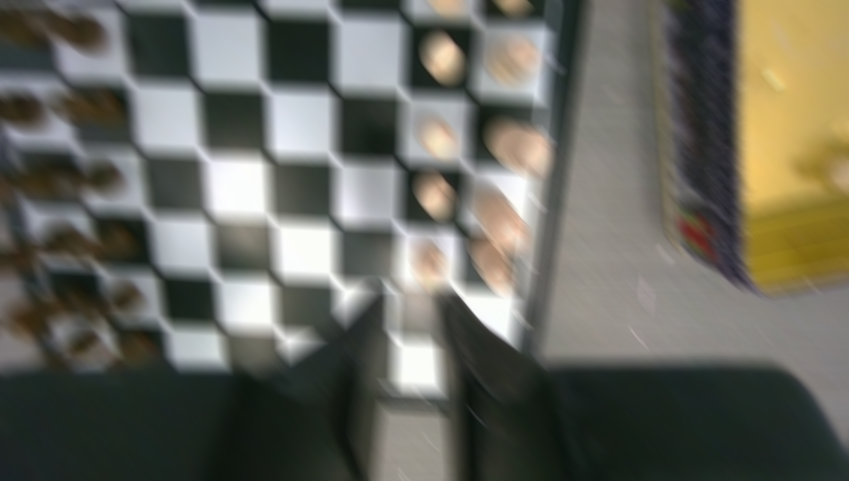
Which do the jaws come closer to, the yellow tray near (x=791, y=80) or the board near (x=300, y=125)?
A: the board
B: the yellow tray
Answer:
A
